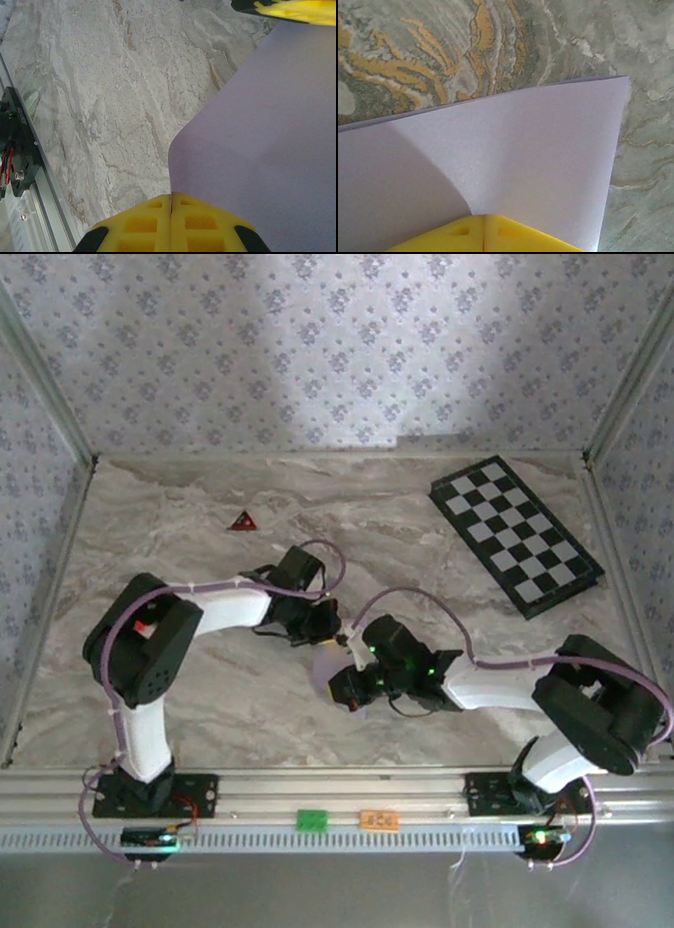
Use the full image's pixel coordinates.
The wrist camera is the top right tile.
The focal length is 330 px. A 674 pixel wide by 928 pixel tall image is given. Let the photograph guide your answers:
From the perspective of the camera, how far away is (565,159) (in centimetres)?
10.7

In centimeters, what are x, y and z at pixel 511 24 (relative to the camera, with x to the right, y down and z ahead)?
(0.1, -2.4, 7.7)

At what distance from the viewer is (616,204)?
5.65 inches

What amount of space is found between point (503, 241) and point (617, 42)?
0.070m

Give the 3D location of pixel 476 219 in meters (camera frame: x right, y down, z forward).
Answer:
(-0.008, 0.024, 0.087)

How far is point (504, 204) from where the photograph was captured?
0.096 metres

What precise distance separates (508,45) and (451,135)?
0.084 feet

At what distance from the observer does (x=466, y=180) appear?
8.3 cm

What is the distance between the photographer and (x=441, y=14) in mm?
65

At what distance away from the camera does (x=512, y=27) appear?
0.255 feet

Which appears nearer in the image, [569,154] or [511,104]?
[511,104]

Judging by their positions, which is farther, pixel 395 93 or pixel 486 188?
pixel 486 188

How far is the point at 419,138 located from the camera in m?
0.071

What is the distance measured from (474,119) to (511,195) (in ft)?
0.097

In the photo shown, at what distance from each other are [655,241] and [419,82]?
0.172 metres

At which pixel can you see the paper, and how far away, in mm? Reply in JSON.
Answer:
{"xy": [456, 186], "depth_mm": 82}

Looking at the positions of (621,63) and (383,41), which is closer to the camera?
(383,41)

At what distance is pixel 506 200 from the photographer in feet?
0.315
